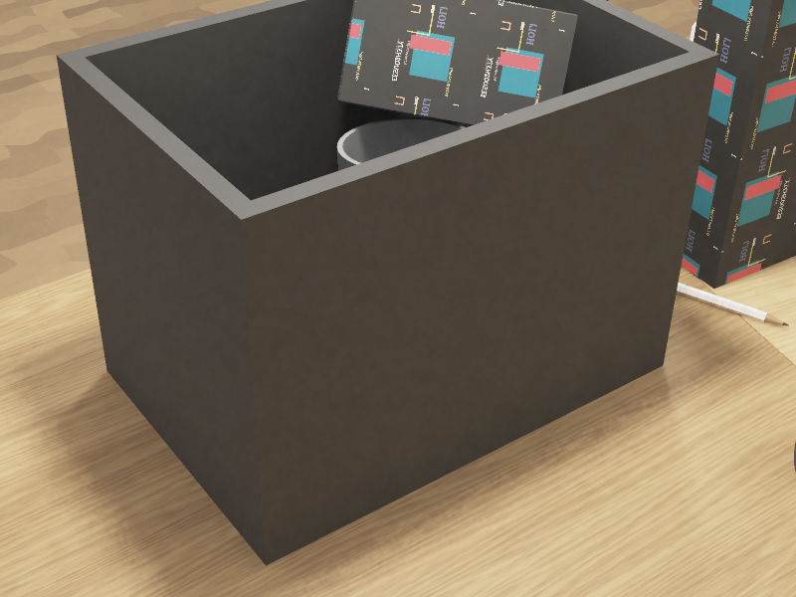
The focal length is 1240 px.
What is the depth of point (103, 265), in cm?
72.3
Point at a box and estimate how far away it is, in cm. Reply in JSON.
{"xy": [455, 57], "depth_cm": 69.3}
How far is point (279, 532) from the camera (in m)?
0.657
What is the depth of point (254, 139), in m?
0.759
